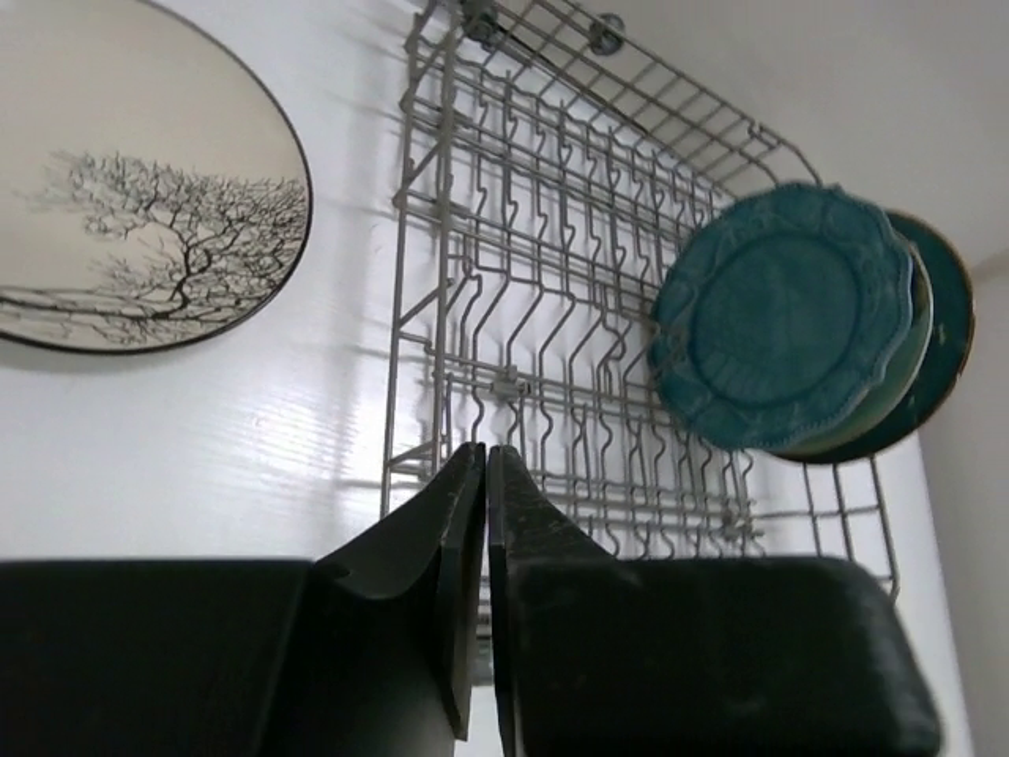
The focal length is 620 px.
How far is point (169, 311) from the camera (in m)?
0.312
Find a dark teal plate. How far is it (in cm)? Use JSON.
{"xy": [948, 354], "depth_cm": 41.1}
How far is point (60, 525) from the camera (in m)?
0.274
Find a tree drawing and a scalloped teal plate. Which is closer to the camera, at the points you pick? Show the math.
Tree drawing: at (218, 240), depth ≈ 34.0 cm
Scalloped teal plate: at (782, 306), depth ≈ 45.2 cm
Compare the depths: 34.0 < 45.2
Answer: tree drawing
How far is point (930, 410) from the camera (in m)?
0.418
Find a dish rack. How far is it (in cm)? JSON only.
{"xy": [562, 169], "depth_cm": 53.2}
